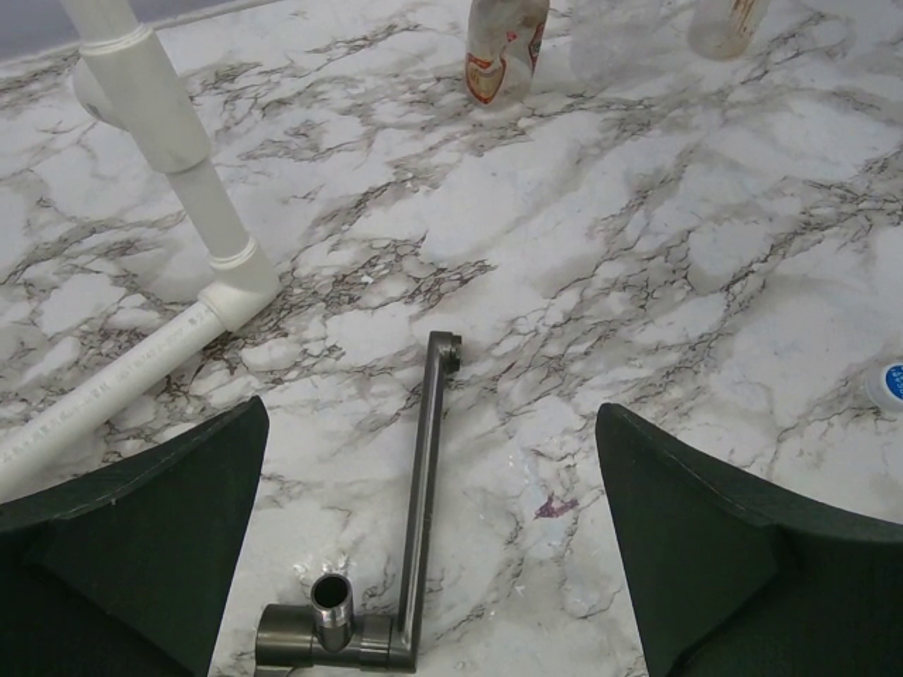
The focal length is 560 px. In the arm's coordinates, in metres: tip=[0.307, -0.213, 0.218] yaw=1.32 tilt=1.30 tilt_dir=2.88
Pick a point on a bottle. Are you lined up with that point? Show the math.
Bottle: at (505, 28)
Spot straight below the gripper: (438, 515)
Gap right in the image ≈ 0.048 m
Gap up in the image ≈ 0.330 m
Image right, in the arm's axes = (cos(yaw), sin(yaw)) = (cos(1.32), sin(1.32)) = (0.248, 0.969)
Image up, in the arm's axes = (-sin(yaw), cos(yaw)) = (-0.969, 0.248)
Move = gap right × image right + gap up × image up = 0.048 × (0.248, 0.969) + 0.330 × (-0.969, 0.248) = (-0.308, 0.128) m
Target = tip + move = (0.307, -0.213) + (-0.308, 0.128) = (-0.001, -0.085) m
Distance to move = √((-0.308)² + 0.128²) = 0.334 m
Lined up (within 0.02 m)? 0.334 ≥ 0.02, so no
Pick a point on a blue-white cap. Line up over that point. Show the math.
Blue-white cap: at (879, 381)
Spot straight below the gripper: (438, 515)
Gap right in the image ≈ 0.285 m
Gap up in the image ≈ 0.079 m
Image right, in the arm's axes = (cos(yaw), sin(yaw)) = (cos(1.32), sin(1.32)) = (0.248, 0.969)
Image up, in the arm's axes = (-sin(yaw), cos(yaw)) = (-0.969, 0.248)
Move = gap right × image right + gap up × image up = 0.285 × (0.248, 0.969) + 0.079 × (-0.969, 0.248) = (-0.006, 0.296) m
Target = tip + move = (0.307, -0.213) + (-0.006, 0.296) = (0.301, 0.083) m
Distance to move = √((-0.006)² + 0.296²) = 0.296 m
Already lined up (within 0.02 m)? 0.296 ≥ 0.02, so no
